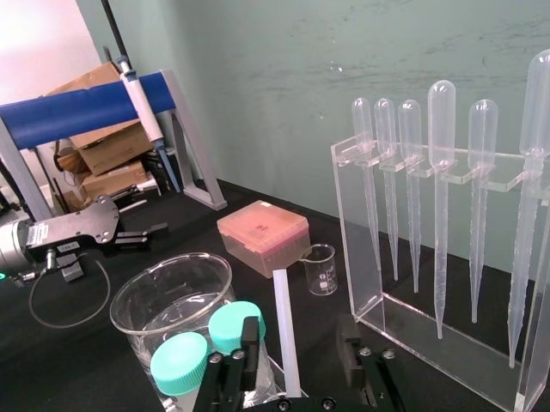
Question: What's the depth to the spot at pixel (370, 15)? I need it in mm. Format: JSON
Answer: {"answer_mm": 646}

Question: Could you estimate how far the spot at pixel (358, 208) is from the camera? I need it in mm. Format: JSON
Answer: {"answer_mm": 295}

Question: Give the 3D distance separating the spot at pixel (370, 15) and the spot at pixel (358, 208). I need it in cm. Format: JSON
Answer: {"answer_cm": 52.5}

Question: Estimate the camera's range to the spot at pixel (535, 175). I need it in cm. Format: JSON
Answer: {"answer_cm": 17.8}

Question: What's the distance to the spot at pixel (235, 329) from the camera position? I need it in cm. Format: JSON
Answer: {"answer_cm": 20.1}

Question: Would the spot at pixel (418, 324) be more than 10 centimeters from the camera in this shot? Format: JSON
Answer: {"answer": true}

